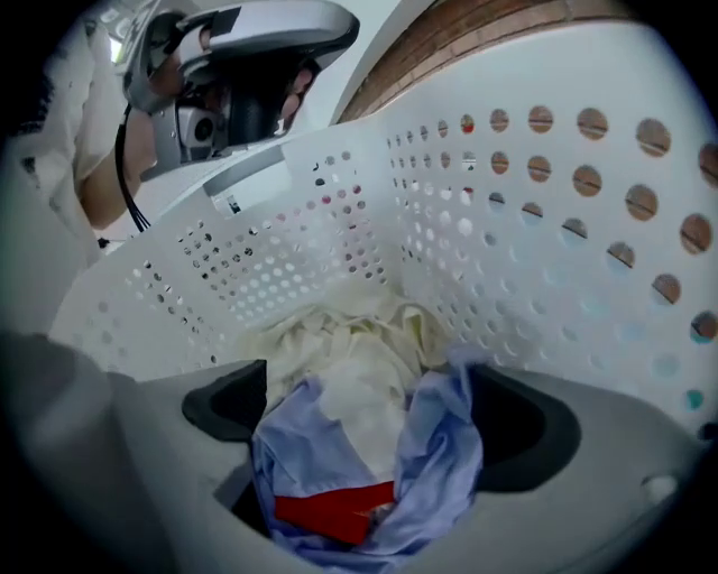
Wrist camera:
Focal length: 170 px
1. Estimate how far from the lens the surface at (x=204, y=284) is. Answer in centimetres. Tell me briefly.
The surface at (x=204, y=284) is at a depth of 15 centimeters.
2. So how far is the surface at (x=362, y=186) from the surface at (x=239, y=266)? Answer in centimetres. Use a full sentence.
The 3D distance between the surface at (x=362, y=186) and the surface at (x=239, y=266) comes to 15 centimeters.
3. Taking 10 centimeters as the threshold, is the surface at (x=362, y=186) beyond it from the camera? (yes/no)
Yes.
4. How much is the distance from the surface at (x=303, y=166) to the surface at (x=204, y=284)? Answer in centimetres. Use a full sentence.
Measured in 3D, the distance from the surface at (x=303, y=166) to the surface at (x=204, y=284) is 17 centimeters.
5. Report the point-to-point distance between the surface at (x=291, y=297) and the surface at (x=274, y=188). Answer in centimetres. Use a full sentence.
Measured in 3D, the distance from the surface at (x=291, y=297) to the surface at (x=274, y=188) is 12 centimeters.
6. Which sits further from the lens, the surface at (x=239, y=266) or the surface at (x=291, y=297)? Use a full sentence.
For the surface at (x=291, y=297) versus the surface at (x=239, y=266), the deeper object is the surface at (x=291, y=297).
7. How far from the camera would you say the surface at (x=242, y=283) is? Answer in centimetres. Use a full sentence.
In camera coordinates, the surface at (x=242, y=283) has a depth of 17 centimeters.
